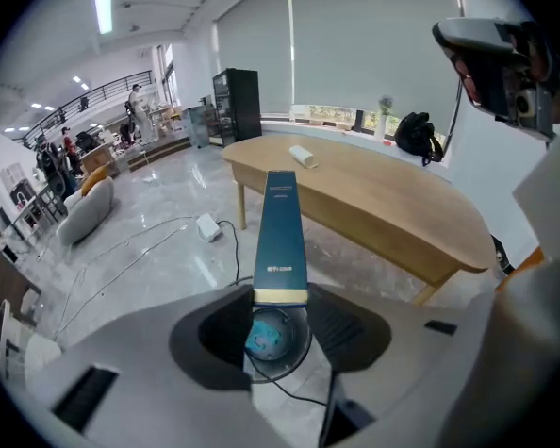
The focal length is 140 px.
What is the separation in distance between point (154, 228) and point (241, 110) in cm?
140.1

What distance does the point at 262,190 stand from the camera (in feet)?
1.509

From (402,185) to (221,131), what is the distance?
6.317 ft

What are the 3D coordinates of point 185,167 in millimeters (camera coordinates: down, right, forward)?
(-749, -1271, 1609)

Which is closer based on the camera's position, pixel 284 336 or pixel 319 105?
pixel 284 336

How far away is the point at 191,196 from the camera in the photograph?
1.070m

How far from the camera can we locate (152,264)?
61.1 centimetres

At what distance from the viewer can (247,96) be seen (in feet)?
3.849

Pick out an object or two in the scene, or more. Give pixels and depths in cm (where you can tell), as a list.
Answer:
- box (280,233)
- bin (278,337): 41.6 cm

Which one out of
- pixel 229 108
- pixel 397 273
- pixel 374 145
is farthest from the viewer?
pixel 229 108

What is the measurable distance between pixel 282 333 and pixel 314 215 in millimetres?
417

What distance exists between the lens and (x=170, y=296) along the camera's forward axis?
505 mm

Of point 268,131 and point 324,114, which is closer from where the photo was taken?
point 324,114

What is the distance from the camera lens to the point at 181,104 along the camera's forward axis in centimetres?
277.4

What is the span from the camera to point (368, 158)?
419 mm

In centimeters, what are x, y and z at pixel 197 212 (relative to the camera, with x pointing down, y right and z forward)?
(-7.6, -58.3, 91.8)

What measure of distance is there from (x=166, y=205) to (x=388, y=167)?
4.757 ft

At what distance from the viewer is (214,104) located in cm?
202.7
